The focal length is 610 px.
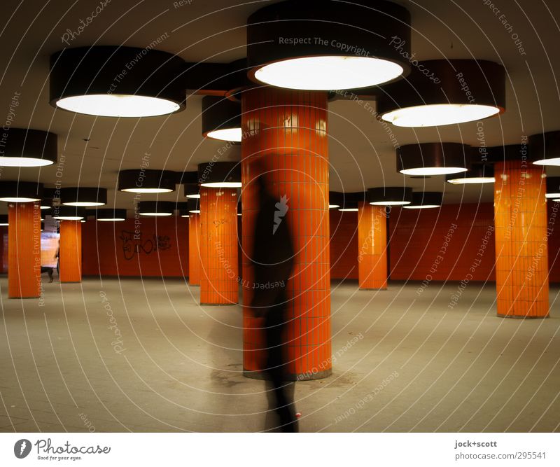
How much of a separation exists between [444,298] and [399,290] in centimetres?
566

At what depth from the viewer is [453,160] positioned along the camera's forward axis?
1502 centimetres

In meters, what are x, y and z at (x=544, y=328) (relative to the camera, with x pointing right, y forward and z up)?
(6.27, 14.46, -2.25)

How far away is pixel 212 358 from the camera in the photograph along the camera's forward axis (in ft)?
35.6

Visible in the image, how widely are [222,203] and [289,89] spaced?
12220 millimetres

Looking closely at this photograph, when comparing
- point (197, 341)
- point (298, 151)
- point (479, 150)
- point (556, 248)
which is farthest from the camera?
point (556, 248)

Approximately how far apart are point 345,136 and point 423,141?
2021 mm

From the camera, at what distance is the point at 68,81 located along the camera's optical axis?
8141 mm

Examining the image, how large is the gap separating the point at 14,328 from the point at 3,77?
294 inches

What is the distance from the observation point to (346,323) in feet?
51.9

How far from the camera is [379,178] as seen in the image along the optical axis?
81.0 feet

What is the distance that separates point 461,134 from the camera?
588 inches

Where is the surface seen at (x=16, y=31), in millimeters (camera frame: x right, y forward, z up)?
(-3330, 7719, 2547)

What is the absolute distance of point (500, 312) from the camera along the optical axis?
17.1 meters

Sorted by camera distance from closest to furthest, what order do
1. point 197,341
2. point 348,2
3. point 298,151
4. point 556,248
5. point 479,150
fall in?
point 348,2 < point 298,151 < point 197,341 < point 479,150 < point 556,248

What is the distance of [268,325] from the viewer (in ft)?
24.3

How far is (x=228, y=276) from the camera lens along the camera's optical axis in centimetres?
2103

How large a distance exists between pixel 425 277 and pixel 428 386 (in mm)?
28750

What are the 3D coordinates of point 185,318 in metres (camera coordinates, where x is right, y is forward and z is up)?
(-2.64, 17.14, -2.38)

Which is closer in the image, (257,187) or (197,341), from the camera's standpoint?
(257,187)

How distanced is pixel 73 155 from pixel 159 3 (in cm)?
1195

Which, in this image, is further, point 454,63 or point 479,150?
point 479,150

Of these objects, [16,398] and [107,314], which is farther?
[107,314]
